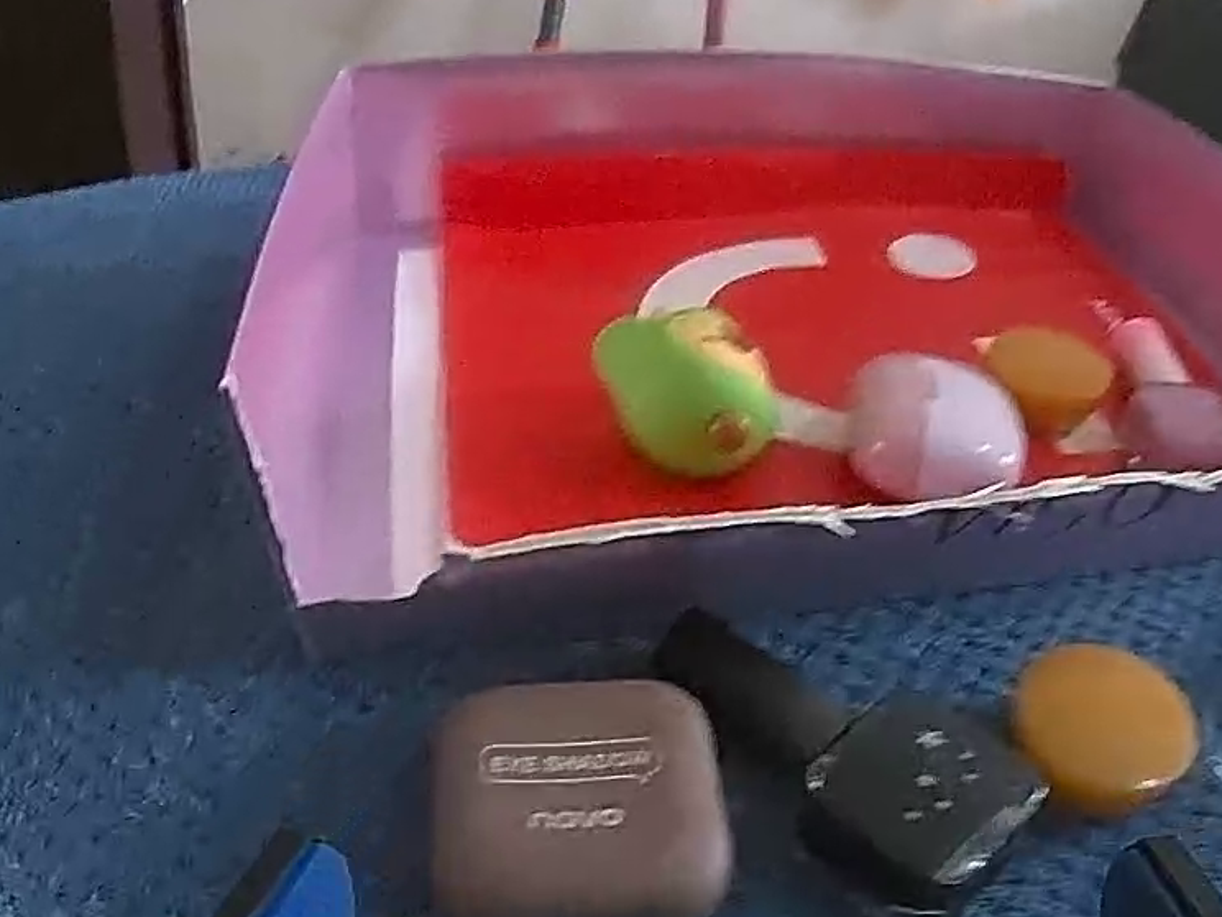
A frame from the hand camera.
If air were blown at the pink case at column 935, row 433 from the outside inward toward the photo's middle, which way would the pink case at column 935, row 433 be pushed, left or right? left
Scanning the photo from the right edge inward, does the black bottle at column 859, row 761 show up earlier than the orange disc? no
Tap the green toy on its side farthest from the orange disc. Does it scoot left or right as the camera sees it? right
